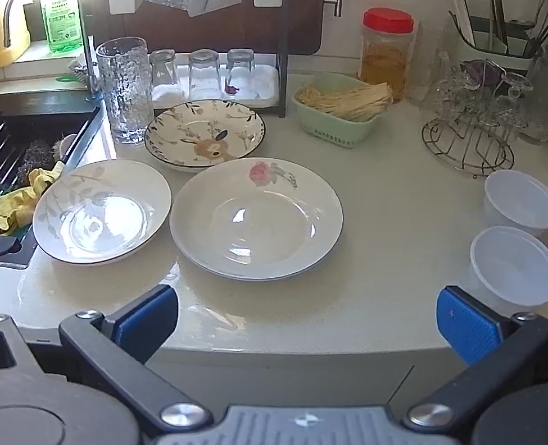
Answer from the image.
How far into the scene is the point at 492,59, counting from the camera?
65.1 centimetres
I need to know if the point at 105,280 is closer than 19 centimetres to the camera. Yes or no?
no
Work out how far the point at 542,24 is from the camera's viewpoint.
65.1 centimetres
